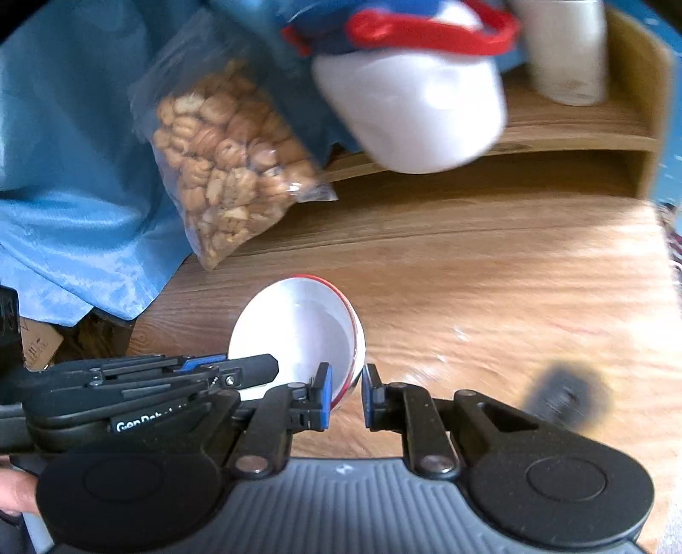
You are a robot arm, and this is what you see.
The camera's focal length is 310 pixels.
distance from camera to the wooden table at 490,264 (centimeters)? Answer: Approximately 21.5 centimeters.
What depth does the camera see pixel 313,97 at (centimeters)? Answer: Approximately 22.2 centimeters.
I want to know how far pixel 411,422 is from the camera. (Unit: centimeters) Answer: Approximately 7.4 centimeters.
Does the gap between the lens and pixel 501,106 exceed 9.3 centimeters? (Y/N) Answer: Y.
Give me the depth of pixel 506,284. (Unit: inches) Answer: Approximately 8.0 inches.
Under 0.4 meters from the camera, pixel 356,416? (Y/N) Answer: Y.
